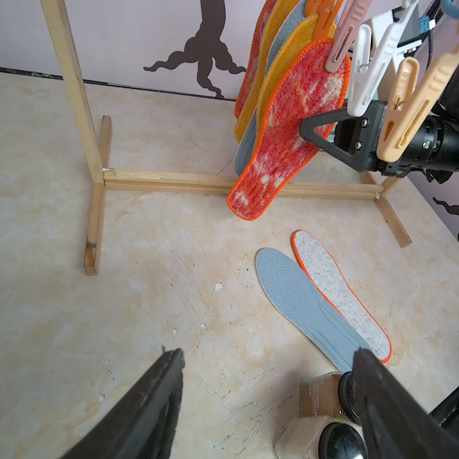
A horizontal scan of the image sees the pale clothespin at (410, 102) before the red mottled insole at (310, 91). At which edge, left or right, does the scan finish?
=> Left
With image x growing to the right, if the target is the red mottled insole and the gripper is at the pale clothespin at (410, 102), is the error (target x minus gripper x) positive or negative?
=> Negative
